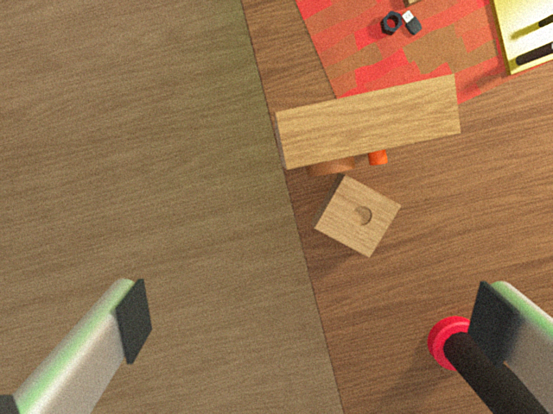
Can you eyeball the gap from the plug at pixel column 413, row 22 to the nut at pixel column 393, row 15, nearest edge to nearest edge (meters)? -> 0.005
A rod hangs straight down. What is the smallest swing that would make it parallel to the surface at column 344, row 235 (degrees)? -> 90
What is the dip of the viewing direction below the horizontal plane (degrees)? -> 81
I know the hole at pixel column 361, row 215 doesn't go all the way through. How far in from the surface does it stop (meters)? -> 0.008
